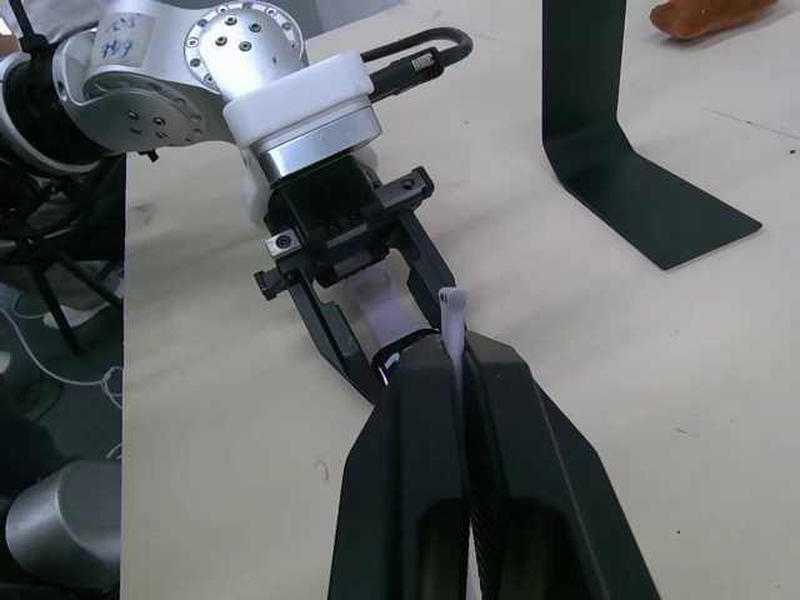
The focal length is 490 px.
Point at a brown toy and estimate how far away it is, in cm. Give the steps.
Pixel: (688, 19)
Opposite edges: (650, 19), (751, 19)
Apparent size = 751 - 650 = 101 px
Real size ≈ 8.1 cm
Distance = focal length · real size / apparent size = 490 · 8.1 / 101 = 39.3 cm
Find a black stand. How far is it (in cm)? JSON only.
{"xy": [668, 218], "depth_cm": 24.8}
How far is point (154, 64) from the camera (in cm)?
21.5
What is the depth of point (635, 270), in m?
0.228
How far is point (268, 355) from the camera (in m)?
0.238
